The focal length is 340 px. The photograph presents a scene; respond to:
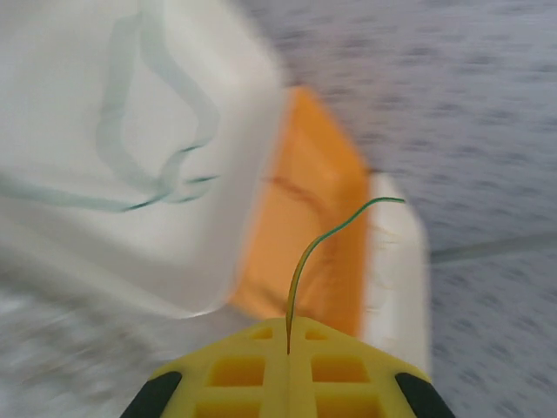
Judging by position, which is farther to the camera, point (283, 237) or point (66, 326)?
point (283, 237)

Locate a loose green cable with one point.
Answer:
[332, 232]

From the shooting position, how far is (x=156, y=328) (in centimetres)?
32.8

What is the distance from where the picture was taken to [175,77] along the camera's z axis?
1.367ft

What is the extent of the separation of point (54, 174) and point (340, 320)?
40.4cm

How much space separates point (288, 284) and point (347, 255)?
0.419 feet

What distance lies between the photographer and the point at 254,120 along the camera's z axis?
48.5 centimetres

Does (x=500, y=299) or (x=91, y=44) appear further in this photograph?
(x=500, y=299)

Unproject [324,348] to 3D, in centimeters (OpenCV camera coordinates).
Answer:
(0.9, 3.0, 7.3)

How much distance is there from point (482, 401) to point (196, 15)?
2.999ft

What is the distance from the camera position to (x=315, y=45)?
485 millimetres

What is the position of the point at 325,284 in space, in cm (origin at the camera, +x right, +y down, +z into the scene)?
(6.8, 12.0, 54.9)

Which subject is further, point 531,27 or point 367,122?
point 367,122

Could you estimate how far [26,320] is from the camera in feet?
0.826

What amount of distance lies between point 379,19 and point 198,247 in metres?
0.369

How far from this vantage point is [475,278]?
0.870m

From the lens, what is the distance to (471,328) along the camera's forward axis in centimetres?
82.0

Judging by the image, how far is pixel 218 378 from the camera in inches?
2.77
